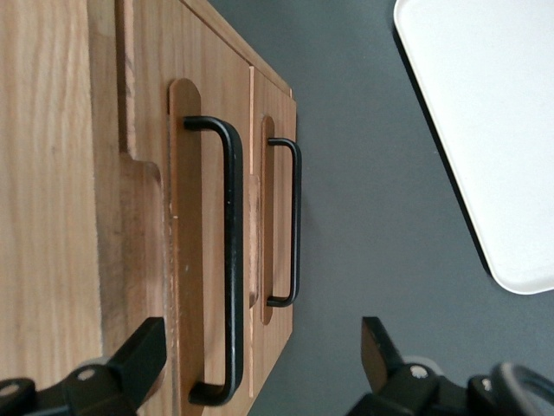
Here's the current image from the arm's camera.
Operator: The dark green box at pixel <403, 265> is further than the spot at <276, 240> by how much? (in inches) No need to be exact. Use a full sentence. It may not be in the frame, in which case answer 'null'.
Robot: null
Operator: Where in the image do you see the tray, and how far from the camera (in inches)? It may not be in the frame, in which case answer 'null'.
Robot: <485, 130>, 15 inches
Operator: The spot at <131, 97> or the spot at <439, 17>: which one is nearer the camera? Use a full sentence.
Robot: Of the spot at <131, 97> and the spot at <439, 17>, the lower depth value goes to the spot at <131, 97>.
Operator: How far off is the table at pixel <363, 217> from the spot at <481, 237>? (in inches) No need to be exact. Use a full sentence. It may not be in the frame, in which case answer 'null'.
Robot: A string stretched from the spot at <481, 237> to the table at pixel <363, 217> would measure 6 inches.
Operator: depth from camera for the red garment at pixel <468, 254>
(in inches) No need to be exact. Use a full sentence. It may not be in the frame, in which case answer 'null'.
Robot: null
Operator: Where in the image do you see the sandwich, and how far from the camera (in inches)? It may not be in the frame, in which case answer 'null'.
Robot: null
